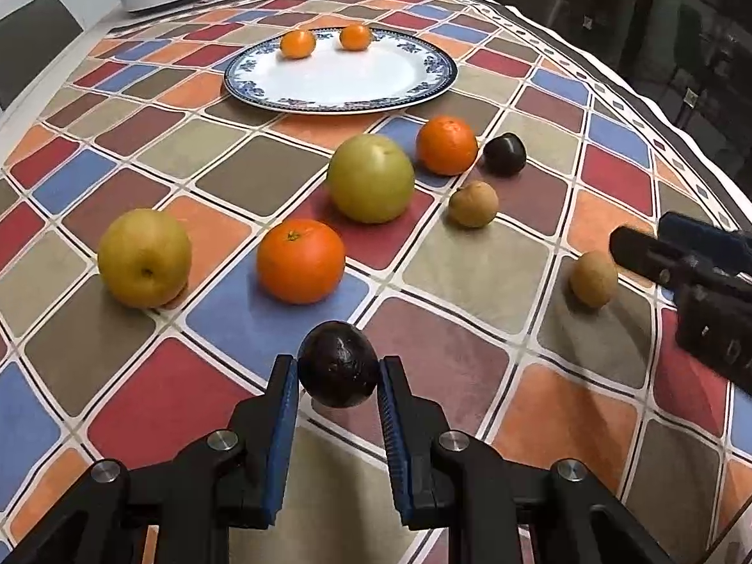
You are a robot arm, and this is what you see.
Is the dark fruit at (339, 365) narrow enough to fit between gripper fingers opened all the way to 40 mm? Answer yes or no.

Yes

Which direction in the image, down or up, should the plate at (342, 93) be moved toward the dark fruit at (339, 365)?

Down

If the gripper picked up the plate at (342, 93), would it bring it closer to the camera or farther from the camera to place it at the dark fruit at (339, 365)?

Closer

